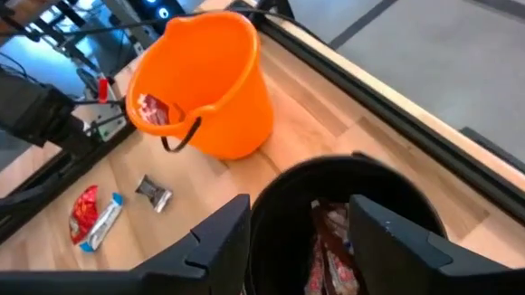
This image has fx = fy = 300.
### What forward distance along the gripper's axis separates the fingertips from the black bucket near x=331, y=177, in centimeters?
13.7 centimeters

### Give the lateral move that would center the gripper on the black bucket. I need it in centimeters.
3.4 centimeters to the right

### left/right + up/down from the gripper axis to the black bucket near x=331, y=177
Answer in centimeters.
3.4 centimeters to the right / 4.7 centimeters down

